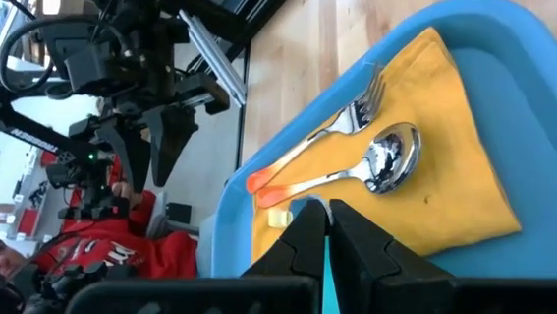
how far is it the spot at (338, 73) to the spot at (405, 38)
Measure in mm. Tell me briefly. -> approx 93 mm
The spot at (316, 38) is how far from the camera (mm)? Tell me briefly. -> Estimated at 328 mm.
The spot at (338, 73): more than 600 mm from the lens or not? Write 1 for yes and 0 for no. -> 0
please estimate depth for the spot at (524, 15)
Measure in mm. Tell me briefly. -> About 136 mm from the camera.
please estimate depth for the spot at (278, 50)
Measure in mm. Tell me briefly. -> Depth: 400 mm.
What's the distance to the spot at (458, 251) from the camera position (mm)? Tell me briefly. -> Roughly 158 mm from the viewpoint.
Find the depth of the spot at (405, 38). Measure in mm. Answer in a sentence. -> I'd estimate 194 mm.
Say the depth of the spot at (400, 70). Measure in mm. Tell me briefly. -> 194 mm, roughly.
